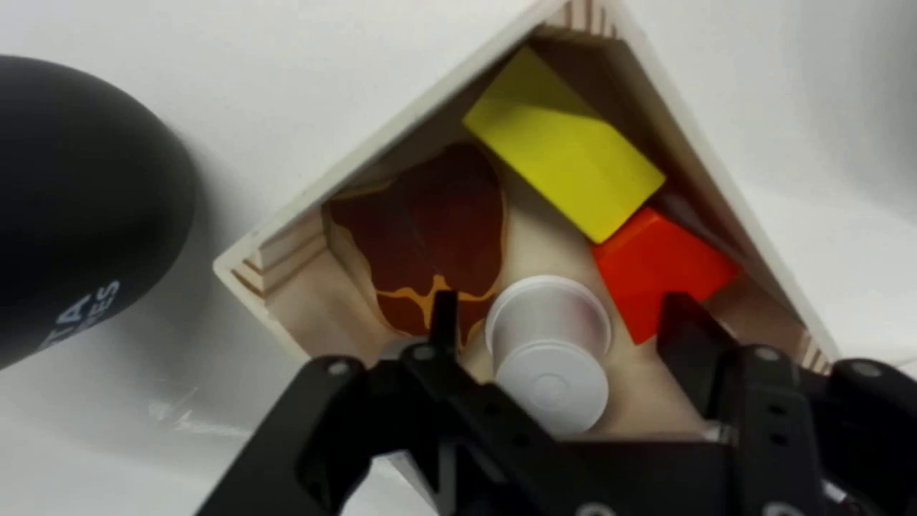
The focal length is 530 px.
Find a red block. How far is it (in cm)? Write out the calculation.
Position in the image: (658, 264)
Edge pixels: (611, 297), (697, 237)
Span in the image = sqrt((697 - 611)**2 + (297 - 237)**2) = 105 px
Real span ~ 3.0 cm
Distance = focal length * real span / span in the image = 530 * 3.0 / 105 = 15.1 cm
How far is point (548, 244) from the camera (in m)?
0.19
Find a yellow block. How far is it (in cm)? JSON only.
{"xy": [566, 142], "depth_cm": 14.3}
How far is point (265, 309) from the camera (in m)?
0.14
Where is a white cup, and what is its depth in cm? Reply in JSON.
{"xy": [552, 383], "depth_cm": 15.6}
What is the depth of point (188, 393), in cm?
24.7
